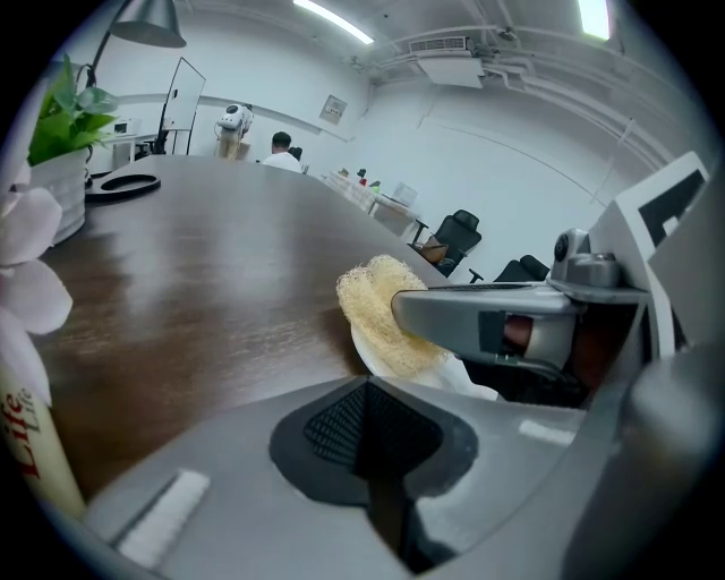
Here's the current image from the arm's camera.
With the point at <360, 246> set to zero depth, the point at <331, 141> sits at 2.6 meters.
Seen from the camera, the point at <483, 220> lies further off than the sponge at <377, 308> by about 1.5 meters.
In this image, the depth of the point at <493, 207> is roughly 1.5 meters.
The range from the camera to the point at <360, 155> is 2.8 meters.
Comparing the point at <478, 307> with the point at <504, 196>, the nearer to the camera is the point at <478, 307>.
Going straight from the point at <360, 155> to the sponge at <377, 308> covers 3.8 meters.
